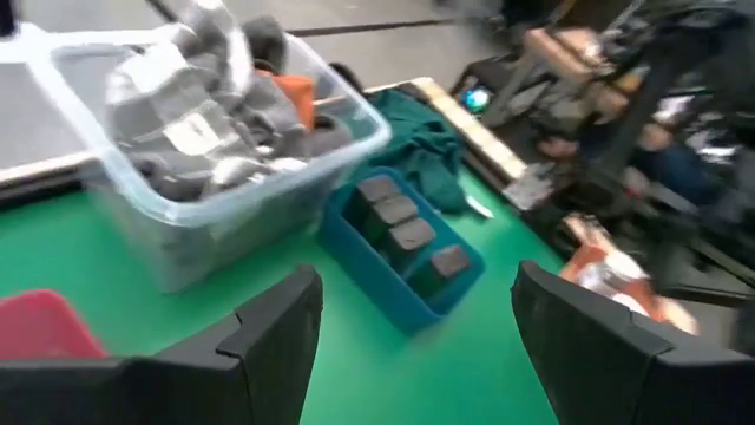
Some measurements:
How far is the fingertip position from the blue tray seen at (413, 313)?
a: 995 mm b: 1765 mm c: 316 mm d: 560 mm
c
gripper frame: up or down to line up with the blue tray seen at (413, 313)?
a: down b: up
a
